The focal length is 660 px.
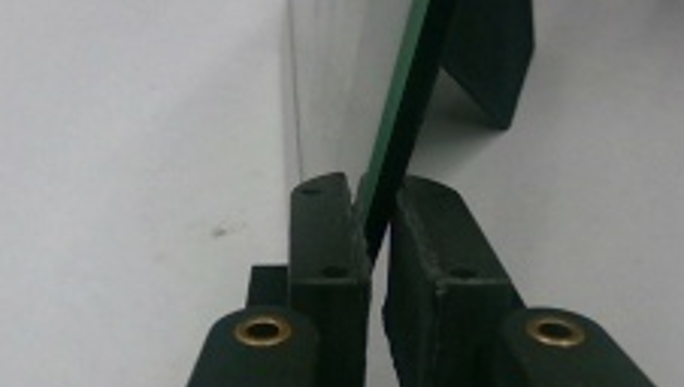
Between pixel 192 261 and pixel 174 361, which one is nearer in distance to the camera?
pixel 174 361

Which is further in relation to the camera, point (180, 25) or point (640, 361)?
point (180, 25)

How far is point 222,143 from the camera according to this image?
0.231m

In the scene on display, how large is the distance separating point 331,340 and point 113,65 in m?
0.218

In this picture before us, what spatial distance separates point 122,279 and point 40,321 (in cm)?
2.6

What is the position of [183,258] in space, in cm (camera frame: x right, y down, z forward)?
(-4.8, 2.0, 19.8)

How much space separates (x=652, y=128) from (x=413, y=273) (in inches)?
6.33

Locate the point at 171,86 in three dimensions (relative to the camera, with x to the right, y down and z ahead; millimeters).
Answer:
(-65, -41, 255)

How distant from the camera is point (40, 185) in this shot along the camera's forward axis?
0.737 feet

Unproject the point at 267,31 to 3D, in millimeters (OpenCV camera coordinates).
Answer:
(-30, -65, 274)

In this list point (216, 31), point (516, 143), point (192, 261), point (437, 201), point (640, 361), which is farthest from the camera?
point (216, 31)

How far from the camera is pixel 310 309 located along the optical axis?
82 millimetres

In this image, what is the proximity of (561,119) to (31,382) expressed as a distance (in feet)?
0.601

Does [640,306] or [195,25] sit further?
[195,25]

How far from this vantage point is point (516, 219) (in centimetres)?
19.8

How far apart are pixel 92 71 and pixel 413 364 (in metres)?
0.222

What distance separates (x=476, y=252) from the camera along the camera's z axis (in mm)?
88

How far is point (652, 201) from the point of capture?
0.198 meters

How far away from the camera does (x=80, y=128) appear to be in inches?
9.58

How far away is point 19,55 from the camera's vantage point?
0.278m

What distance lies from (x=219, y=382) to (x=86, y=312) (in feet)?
0.445

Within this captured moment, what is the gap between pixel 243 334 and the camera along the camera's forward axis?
0.247ft

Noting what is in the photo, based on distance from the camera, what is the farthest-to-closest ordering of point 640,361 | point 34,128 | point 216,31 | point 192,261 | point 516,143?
1. point 216,31
2. point 34,128
3. point 516,143
4. point 192,261
5. point 640,361
